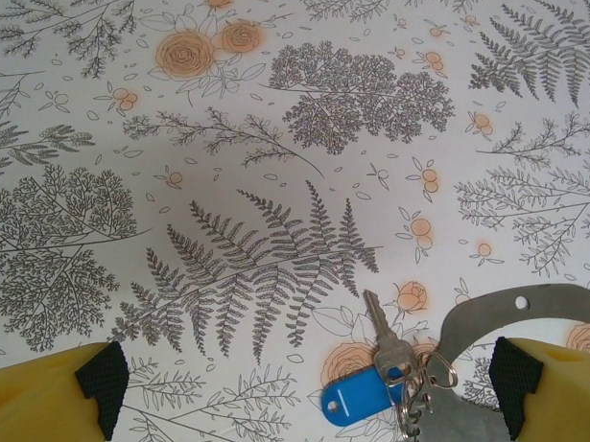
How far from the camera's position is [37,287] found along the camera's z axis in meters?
0.210

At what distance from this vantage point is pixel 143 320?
20.8 cm

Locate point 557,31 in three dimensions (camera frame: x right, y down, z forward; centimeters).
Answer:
(21.0, -15.1, 29.2)

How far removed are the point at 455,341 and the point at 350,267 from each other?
0.244 feet

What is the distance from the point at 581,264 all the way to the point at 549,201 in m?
0.045

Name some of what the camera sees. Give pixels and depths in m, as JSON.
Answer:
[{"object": "silver blade", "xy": [389, 340], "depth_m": 0.213}, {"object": "blue-tagged key", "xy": [360, 398], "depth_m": 0.202}]

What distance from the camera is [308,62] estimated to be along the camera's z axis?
0.266 meters

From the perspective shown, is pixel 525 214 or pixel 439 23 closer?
pixel 525 214

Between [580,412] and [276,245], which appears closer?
[580,412]

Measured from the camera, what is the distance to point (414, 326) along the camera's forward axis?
0.714ft

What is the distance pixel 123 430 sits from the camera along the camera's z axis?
19.2 centimetres

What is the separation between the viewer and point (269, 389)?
0.664 ft

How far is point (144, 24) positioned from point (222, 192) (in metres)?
0.141

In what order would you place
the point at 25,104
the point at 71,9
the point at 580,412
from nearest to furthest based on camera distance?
the point at 580,412 → the point at 25,104 → the point at 71,9

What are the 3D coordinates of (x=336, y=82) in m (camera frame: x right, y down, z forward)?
(0.029, -0.097, 0.262)

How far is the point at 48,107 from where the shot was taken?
0.242m

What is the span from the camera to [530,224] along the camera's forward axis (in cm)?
24.1

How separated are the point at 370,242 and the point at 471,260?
65 mm
